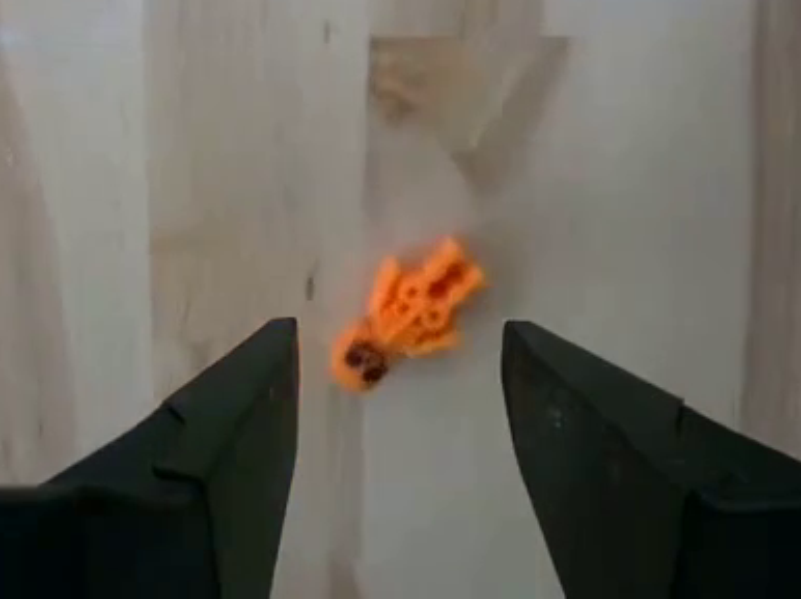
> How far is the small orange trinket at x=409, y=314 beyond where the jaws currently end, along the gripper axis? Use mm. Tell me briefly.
Roughly 18mm ahead of the tips.
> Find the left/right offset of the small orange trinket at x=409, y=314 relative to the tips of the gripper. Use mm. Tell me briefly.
Looks like 3mm right.
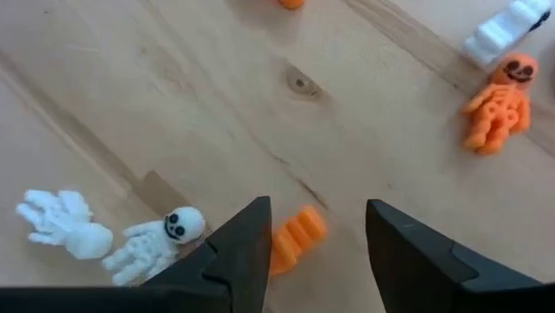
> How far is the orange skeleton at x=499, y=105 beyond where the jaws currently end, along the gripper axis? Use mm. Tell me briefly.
Roughly 13mm ahead of the tips.
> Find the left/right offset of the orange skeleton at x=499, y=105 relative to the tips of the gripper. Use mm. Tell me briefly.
Looks like 57mm right.
